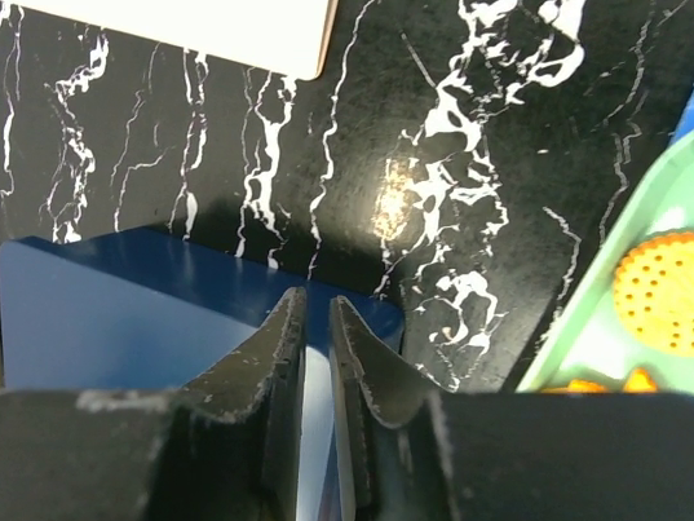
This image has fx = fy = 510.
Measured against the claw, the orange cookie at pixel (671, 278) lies right.
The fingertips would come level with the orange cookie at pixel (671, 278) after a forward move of 2.8 centimetres.
